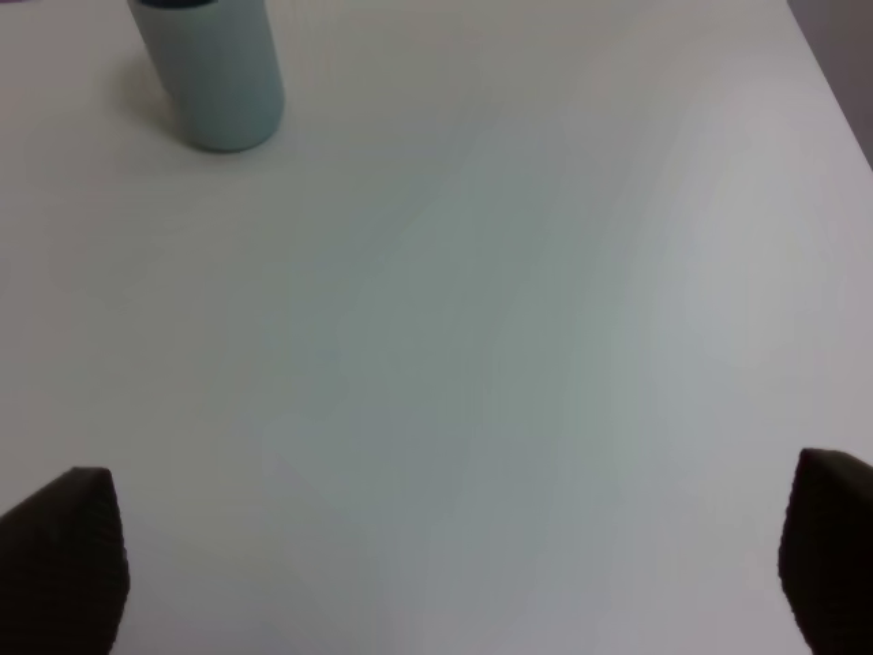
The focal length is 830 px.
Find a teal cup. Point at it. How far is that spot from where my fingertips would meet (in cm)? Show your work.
Where the fingertips would meet: pixel (456, 534), depth ≈ 12.0 cm
Teal cup: pixel (210, 71), depth ≈ 42.9 cm
Ahead = object depth − fingertip depth = 42.9 − 12.0 = 30.9 cm
Right of the fingertips ≈ -12.0 cm
Down from the fingertips ≈ -16.1 cm
Straight-line distance = √(ahead² + right² + down²) = √(30.9² + (-12.0)² + (-16.1)²) = 36.9 cm
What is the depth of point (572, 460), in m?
0.374
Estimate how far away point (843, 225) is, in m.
0.468
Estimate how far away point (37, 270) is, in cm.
43.3
